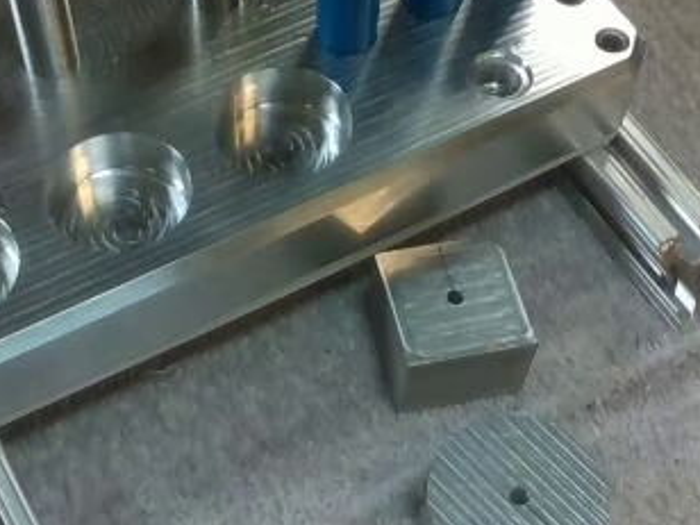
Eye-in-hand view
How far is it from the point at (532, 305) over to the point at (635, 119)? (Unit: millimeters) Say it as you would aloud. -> Seventy-one millimetres.
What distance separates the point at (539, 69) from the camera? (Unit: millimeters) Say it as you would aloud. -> Four hundred thirteen millimetres.
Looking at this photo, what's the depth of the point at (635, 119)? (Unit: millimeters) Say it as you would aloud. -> Four hundred fifty-one millimetres.
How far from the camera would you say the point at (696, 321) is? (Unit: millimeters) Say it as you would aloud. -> Four hundred thirty millimetres.
